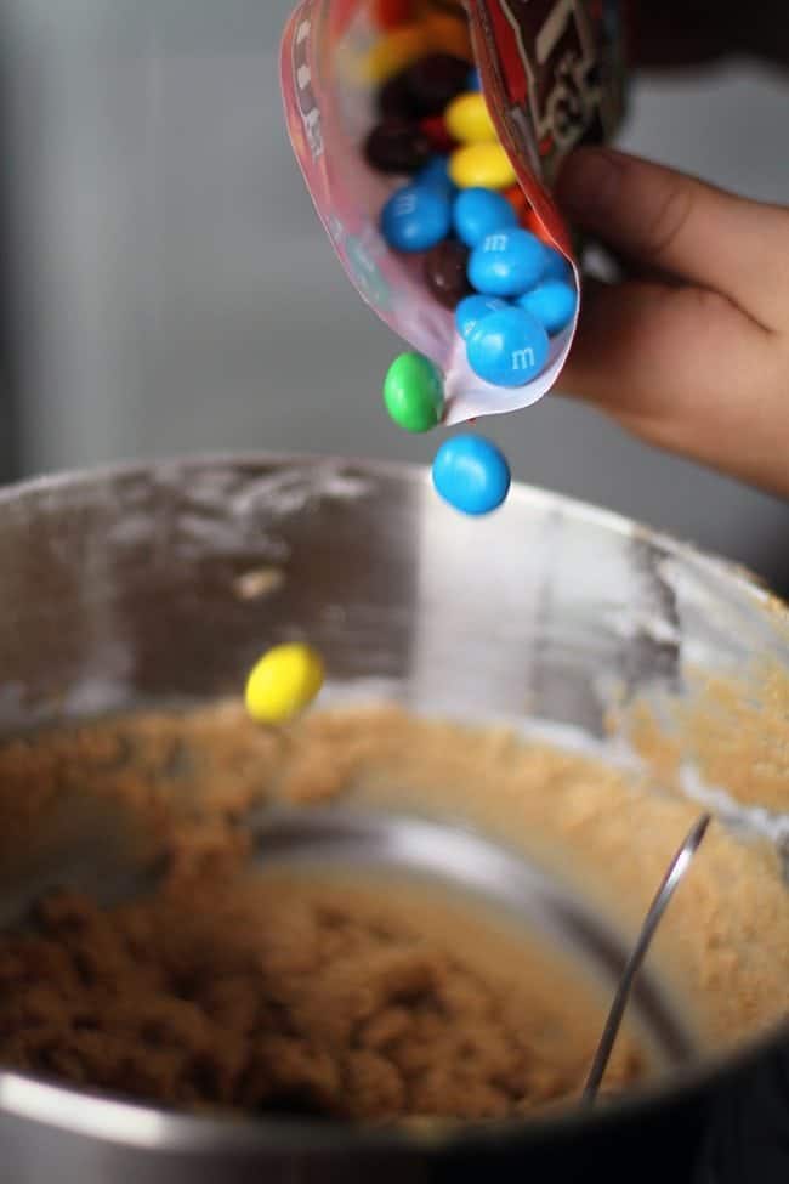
the falling yellow candy at pixel (283, 683) depth from viewpoint - 13.6 inches
the falling yellow candy at pixel (283, 683) → the brown m&m candy at pixel (448, 272) length - 3.1 inches
the brown m&m candy at pixel (448, 272) camera depth - 12.4 inches
